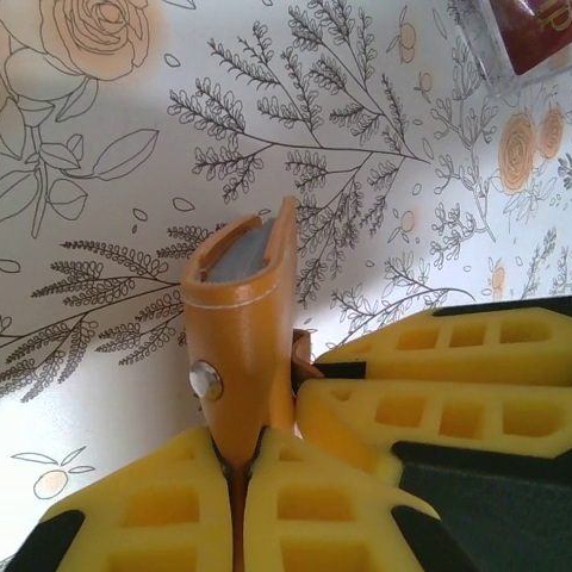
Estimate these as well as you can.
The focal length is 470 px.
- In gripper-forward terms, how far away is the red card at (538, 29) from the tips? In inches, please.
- 5.9in
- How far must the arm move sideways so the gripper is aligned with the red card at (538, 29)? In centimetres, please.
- 12.7cm to the right
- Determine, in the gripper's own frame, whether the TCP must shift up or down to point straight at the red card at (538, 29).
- up
